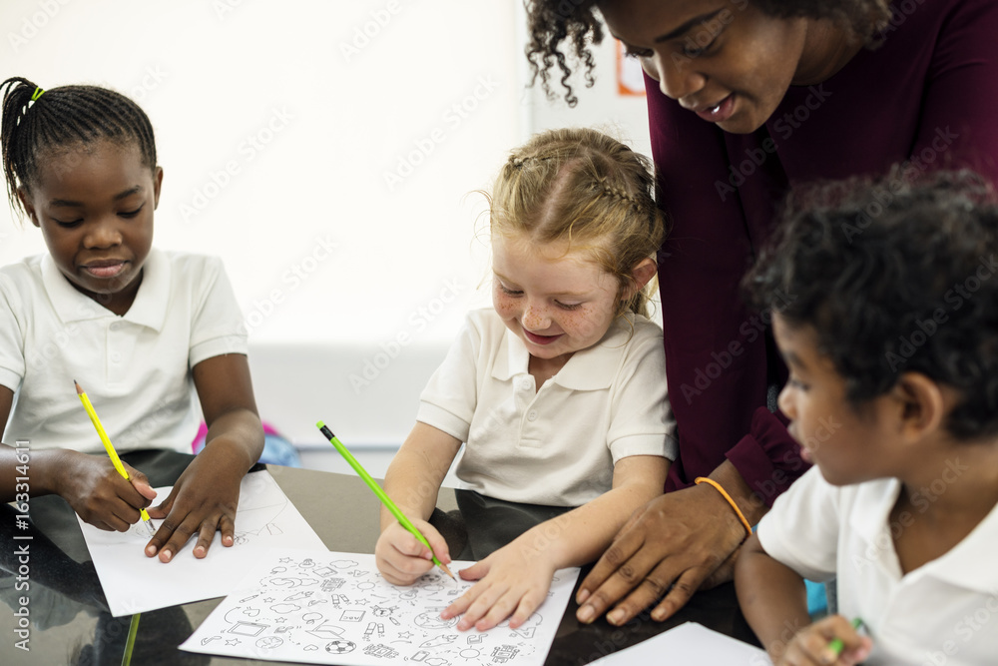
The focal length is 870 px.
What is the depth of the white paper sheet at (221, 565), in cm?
102.9
